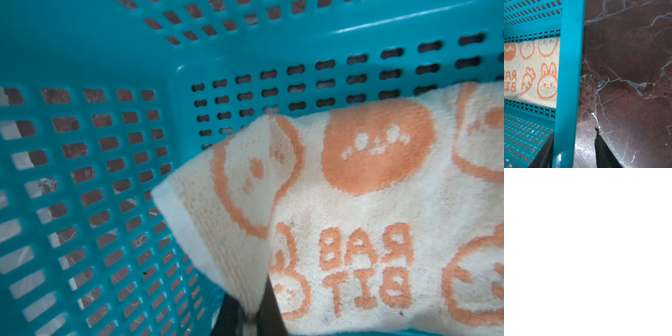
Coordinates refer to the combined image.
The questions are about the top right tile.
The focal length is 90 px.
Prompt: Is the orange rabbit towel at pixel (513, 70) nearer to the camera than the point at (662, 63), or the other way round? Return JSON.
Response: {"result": "point at (662, 63)"}

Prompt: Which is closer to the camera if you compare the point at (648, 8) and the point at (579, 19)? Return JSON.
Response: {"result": "point at (579, 19)"}

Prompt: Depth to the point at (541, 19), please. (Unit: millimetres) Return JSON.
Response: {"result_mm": 172}

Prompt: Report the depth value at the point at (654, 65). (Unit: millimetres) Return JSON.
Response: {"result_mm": 146}

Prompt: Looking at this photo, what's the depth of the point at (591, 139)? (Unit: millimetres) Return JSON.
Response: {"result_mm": 169}

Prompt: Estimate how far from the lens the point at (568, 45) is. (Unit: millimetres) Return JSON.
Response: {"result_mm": 65}

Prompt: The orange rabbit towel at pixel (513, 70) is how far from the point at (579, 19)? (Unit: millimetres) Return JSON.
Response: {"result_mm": 205}

